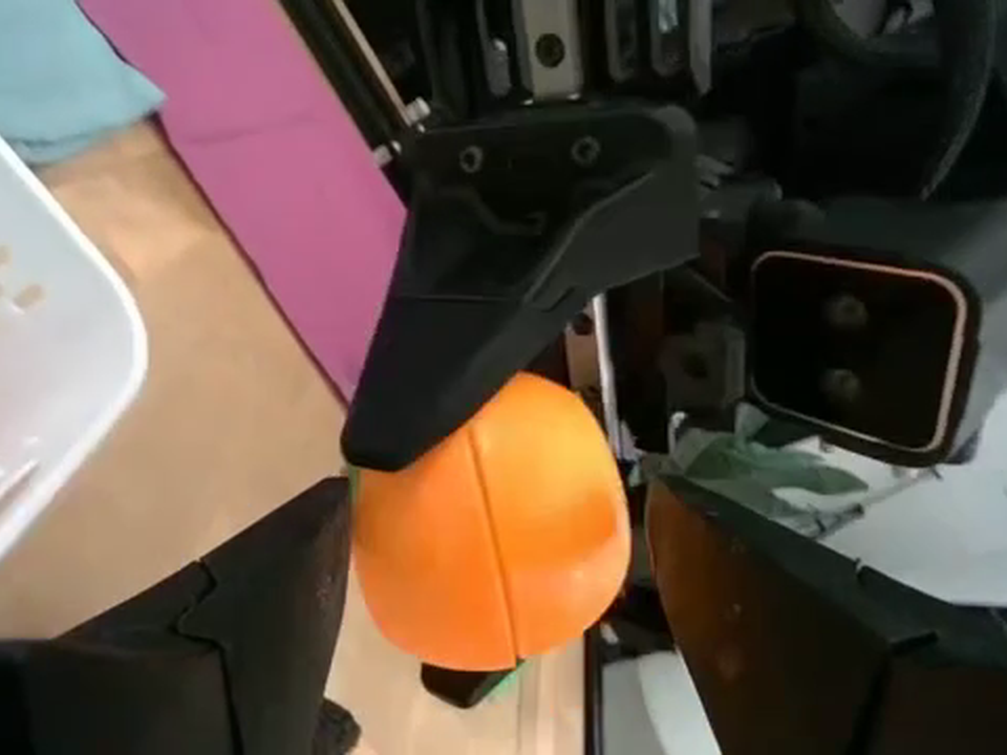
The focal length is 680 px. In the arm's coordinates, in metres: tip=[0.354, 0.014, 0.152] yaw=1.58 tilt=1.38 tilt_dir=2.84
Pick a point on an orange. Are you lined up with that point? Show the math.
Orange: at (491, 527)
Spot straight below the gripper: (484, 502)
Offset right in the picture ≈ 0.002 m
Offset up in the picture ≈ -0.003 m
Picture right, in the arm's axes = (cos(yaw), sin(yaw)) = (cos(1.58), sin(1.58)) = (-0.009, 1.000)
Picture up, in the arm's axes = (-sin(yaw), cos(yaw)) = (-1.000, -0.009)
Move = offset right * picture right + offset up * picture up = 0.002 * (-0.009, 1.000) + (-0.003) * (-1.000, -0.009) = (0.003, 0.002) m
New position = tip + move = (0.354, 0.014) + (0.003, 0.002) = (0.357, 0.016) m
Length of the move = sqrt(0.003^2 + 0.002^2) = 0.004 m
Lined up (within 0.02 m)? 0.004 < 0.02, so yes
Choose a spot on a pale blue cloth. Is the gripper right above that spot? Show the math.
Pale blue cloth: at (22, 51)
Spot straight below the gripper: (484, 502)
Offset right in the picture ≈ -0.102 m
Offset up in the picture ≈ 0.233 m
Picture right, in the arm's axes = (cos(yaw), sin(yaw)) = (cos(1.58), sin(1.58)) = (-0.009, 1.000)
Picture up, in the arm's axes = (-sin(yaw), cos(yaw)) = (-1.000, -0.009)
Move = offset right * picture right + offset up * picture up = -0.102 * (-0.009, 1.000) + 0.233 * (-1.000, -0.009) = (-0.232, -0.104) m
New position = tip + move = (0.354, 0.014) + (-0.232, -0.104) = (0.122, -0.090) m
Length of the move = sqrt((-0.232)^2 + (-0.104)^2) = 0.254 m
Lined up (within 0.02 m)? 0.254 >= 0.02, so no
